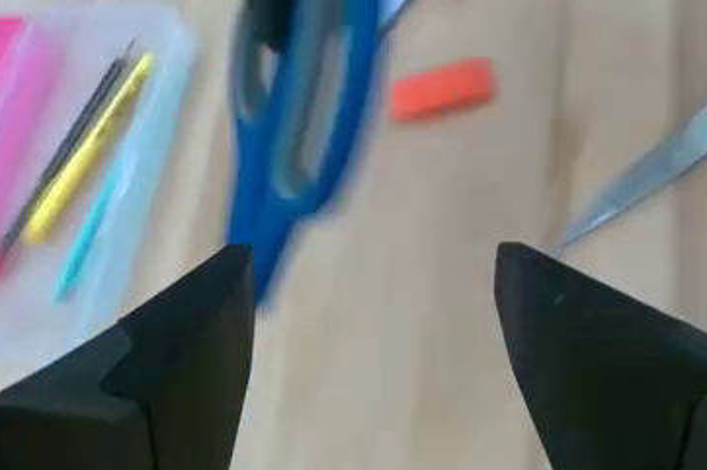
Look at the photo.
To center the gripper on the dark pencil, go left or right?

left

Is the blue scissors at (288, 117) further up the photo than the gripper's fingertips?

yes

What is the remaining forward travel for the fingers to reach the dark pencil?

30.8 cm

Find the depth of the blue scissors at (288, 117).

15.5 cm

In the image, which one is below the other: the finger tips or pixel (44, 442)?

pixel (44, 442)

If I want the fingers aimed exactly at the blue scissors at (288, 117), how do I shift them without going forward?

left: 1.8 cm, up: 1.3 cm

